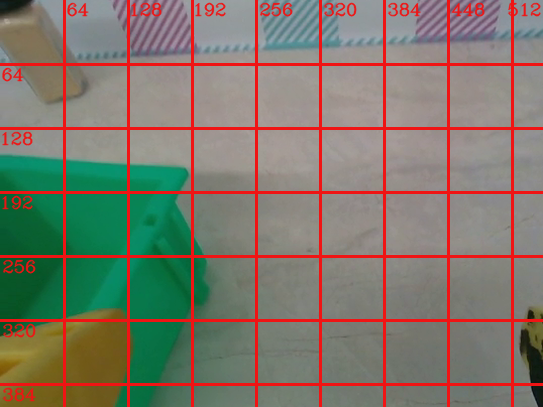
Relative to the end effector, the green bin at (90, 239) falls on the left.
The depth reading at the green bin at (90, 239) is 10.1 in.
